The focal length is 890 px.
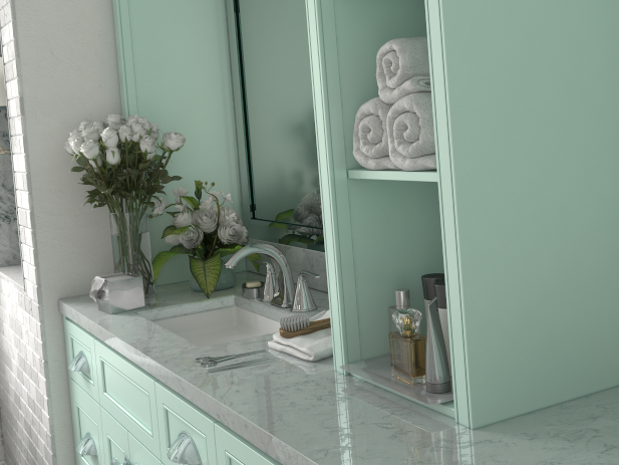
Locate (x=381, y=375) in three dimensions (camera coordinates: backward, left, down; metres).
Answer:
(-1.91, -0.15, 0.30)

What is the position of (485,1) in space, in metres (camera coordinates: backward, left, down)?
(-1.55, -0.31, -0.41)

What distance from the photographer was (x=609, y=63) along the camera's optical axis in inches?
67.2

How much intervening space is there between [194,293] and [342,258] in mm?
1259

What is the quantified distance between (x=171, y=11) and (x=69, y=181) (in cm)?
73

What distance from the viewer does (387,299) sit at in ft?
6.69

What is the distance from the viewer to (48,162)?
3.18m

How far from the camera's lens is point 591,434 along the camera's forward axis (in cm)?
154

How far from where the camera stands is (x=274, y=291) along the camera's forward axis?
2.83 metres

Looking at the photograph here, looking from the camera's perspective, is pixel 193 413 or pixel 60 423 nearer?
pixel 193 413

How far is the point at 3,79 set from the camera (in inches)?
134

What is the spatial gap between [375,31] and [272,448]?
3.03 feet

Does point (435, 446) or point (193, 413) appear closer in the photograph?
point (435, 446)

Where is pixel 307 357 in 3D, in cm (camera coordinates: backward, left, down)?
(-214, 0, 29)

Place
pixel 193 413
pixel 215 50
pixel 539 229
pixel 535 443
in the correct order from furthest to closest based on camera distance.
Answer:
pixel 215 50
pixel 193 413
pixel 539 229
pixel 535 443

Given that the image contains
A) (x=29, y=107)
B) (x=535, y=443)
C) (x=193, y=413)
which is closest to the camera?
(x=535, y=443)

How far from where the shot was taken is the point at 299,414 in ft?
5.82

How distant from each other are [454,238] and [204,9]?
81.5 inches

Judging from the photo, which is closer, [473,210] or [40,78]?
[473,210]

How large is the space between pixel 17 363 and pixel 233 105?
1.40m

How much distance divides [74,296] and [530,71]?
84.1 inches

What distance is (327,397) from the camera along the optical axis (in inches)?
73.4

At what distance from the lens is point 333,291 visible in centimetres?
200
